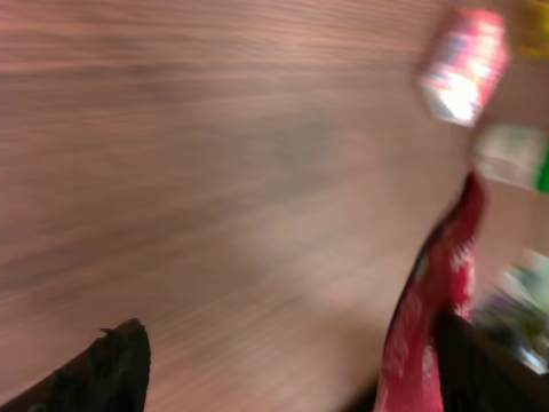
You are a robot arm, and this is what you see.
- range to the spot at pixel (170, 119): 16.6 cm
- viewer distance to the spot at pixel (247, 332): 24.4 cm
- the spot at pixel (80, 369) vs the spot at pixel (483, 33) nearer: The spot at pixel (80, 369)
